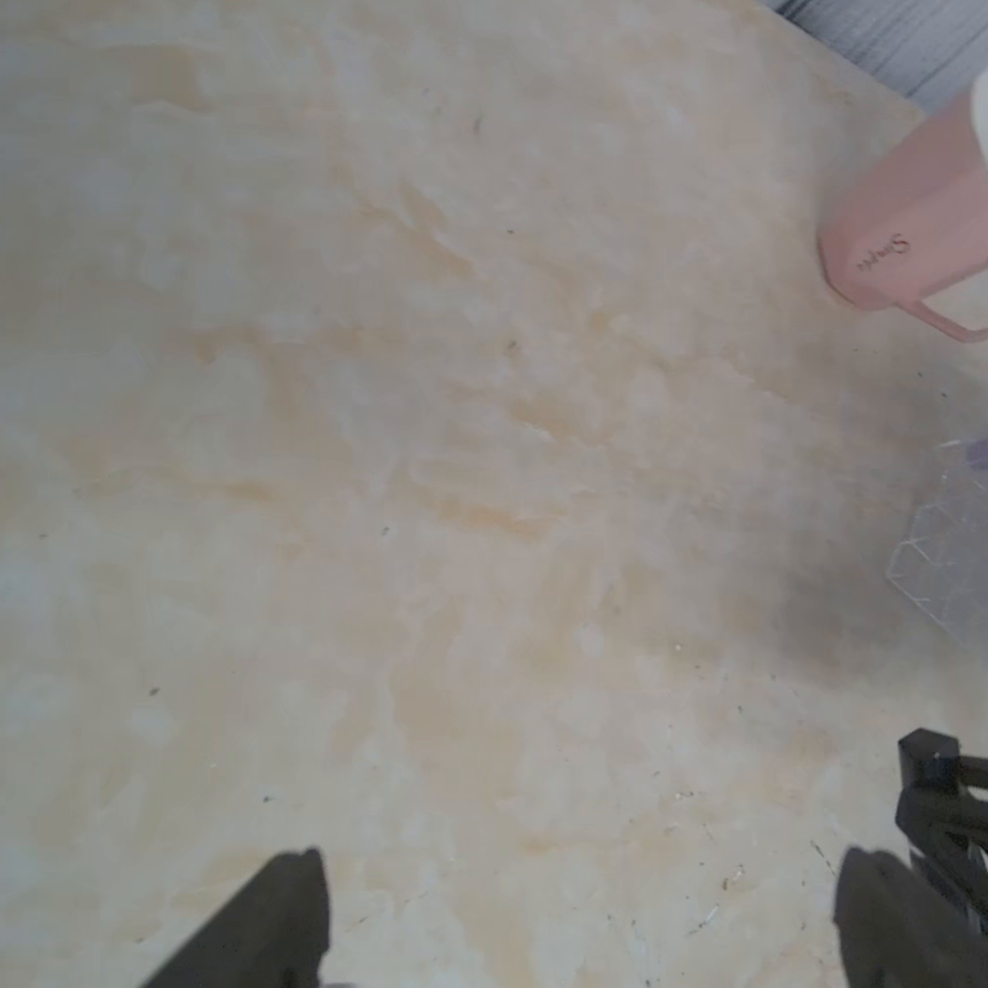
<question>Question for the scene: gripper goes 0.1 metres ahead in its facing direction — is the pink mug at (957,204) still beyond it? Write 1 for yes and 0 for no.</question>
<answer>1</answer>
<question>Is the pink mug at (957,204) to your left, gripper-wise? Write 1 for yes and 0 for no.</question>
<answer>0</answer>
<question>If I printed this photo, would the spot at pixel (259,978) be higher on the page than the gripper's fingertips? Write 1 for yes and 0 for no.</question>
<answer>0</answer>
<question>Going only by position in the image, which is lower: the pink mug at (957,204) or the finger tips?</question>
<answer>the finger tips</answer>
